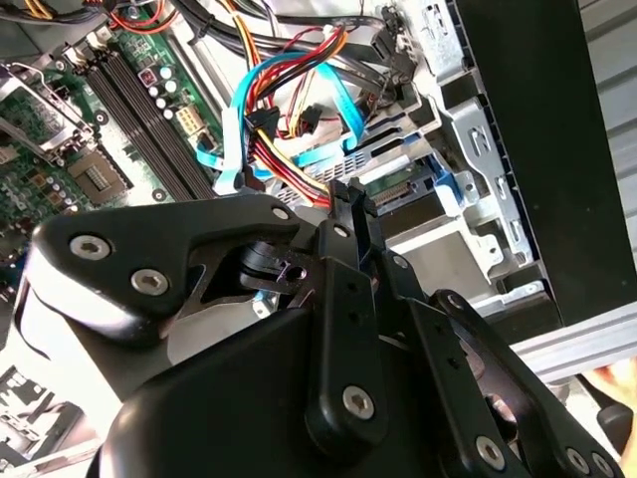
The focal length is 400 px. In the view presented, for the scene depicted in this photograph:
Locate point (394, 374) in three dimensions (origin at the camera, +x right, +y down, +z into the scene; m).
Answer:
(0.017, 0.030, 0.084)

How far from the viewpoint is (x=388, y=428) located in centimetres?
7.1

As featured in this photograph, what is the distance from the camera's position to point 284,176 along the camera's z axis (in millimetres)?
164

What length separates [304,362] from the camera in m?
0.076

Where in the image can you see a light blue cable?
(234, 130)

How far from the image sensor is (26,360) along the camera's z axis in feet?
0.264

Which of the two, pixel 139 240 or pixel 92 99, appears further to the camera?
pixel 92 99

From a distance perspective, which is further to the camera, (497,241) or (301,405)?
(497,241)

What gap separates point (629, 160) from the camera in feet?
1.058

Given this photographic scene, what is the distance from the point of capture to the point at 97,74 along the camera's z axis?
0.937ft

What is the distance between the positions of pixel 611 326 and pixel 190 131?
17.69 inches

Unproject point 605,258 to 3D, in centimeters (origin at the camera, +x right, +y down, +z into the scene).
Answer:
(12.5, 0.9, 16.9)

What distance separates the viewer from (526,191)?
156 mm

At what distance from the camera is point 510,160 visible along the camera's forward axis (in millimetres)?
151

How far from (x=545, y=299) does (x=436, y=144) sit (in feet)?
0.291

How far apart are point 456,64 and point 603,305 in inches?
5.14

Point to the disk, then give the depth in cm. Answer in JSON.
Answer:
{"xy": [397, 185], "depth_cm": 18.6}

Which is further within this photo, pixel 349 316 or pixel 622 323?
pixel 622 323

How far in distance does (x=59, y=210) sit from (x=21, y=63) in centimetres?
12.7
